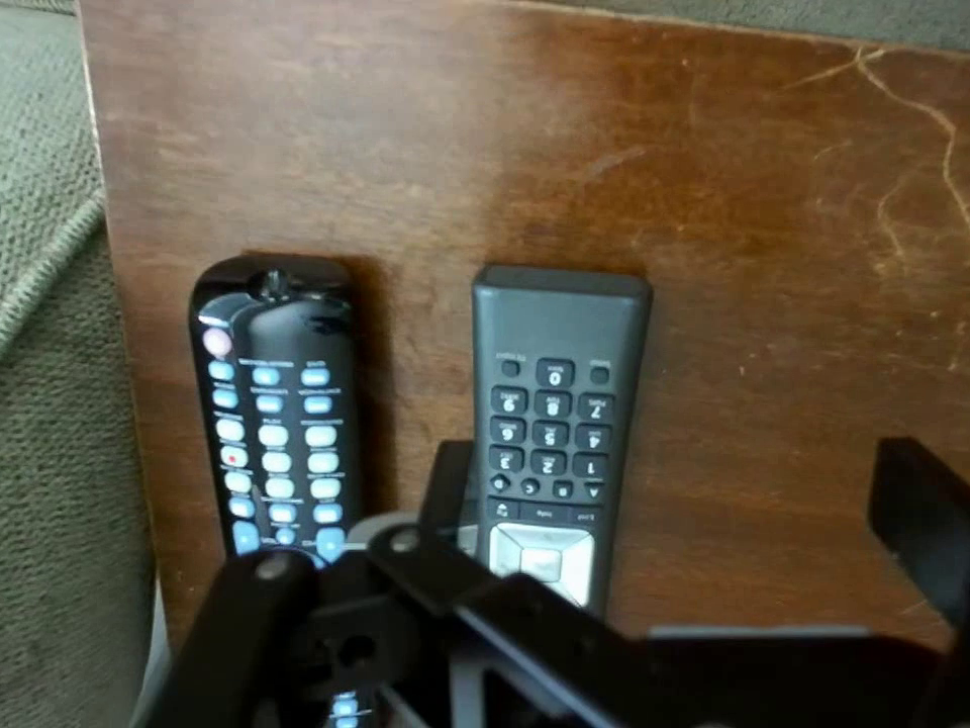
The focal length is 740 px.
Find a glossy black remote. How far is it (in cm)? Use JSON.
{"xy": [271, 316], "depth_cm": 21.4}
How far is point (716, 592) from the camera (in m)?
0.275
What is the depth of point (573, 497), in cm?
23.1
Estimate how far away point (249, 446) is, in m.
0.230
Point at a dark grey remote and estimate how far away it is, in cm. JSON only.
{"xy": [558, 316], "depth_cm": 20.9}
